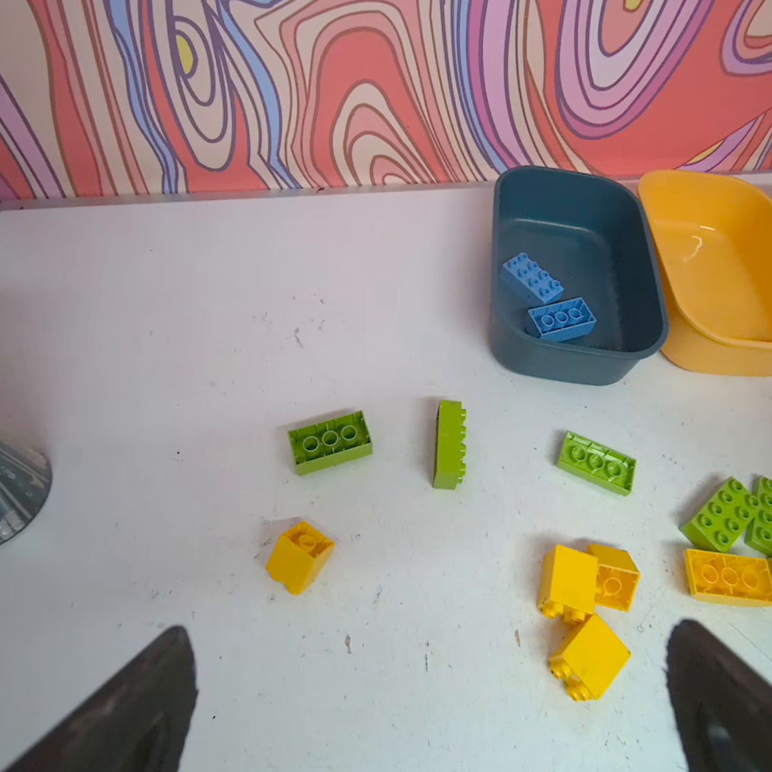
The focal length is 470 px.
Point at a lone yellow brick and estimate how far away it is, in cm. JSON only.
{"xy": [301, 555], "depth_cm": 33.4}
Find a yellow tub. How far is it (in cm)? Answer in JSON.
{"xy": [732, 279], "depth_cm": 56.4}
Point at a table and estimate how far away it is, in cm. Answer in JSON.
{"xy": [183, 339], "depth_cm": 45.3}
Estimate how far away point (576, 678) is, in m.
0.31
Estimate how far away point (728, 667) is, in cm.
7.9
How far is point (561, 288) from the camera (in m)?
0.50
